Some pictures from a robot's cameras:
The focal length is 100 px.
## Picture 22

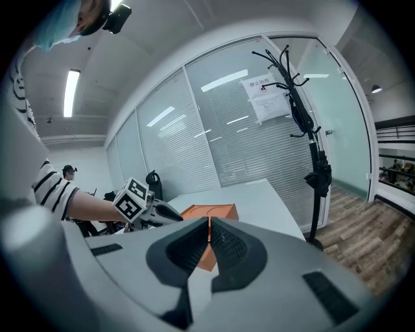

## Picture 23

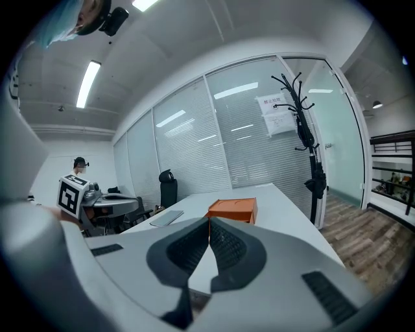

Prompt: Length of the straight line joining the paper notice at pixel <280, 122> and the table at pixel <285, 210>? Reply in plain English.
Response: Straight-line distance, the paper notice at pixel <280, 122> to the table at pixel <285, 210>: 92 centimeters.

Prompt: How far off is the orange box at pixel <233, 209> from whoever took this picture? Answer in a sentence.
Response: The photo places the orange box at pixel <233, 209> at a depth of 46 centimeters.

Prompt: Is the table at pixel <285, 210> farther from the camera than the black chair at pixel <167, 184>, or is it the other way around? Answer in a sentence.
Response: From the camera's viewpoint, the farther of the table at pixel <285, 210> and the black chair at pixel <167, 184> is the black chair.

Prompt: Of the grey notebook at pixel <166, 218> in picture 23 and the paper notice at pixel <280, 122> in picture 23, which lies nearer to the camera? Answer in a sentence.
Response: Of the grey notebook at pixel <166, 218> in picture 23 and the paper notice at pixel <280, 122> in picture 23, nearest the camera position is the grey notebook.

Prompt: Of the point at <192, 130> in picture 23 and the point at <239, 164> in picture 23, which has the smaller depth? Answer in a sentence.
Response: Comparing the point at <192, 130> in picture 23 and the point at <239, 164> in picture 23, the smaller distance from the camera belongs to the point at <239, 164> in picture 23.

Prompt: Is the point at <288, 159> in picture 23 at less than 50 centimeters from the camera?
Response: No

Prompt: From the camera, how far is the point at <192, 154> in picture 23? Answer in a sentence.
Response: The range from the camera to the point at <192, 154> in picture 23 is 127 centimeters.

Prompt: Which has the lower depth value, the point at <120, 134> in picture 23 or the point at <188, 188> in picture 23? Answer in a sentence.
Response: The point at <120, 134> in picture 23 and the point at <188, 188> in picture 23 differ in depth, and the closer of them is the point at <188, 188> in picture 23.

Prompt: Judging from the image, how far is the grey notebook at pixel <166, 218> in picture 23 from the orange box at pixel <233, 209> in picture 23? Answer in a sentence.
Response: The grey notebook at pixel <166, 218> in picture 23 and the orange box at pixel <233, 209> in picture 23 are 49 centimeters apart.

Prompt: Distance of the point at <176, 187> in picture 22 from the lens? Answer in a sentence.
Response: The estimated depth of the point at <176, 187> in picture 22 from the camera is 122 centimeters.

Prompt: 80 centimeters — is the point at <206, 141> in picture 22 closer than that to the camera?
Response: No

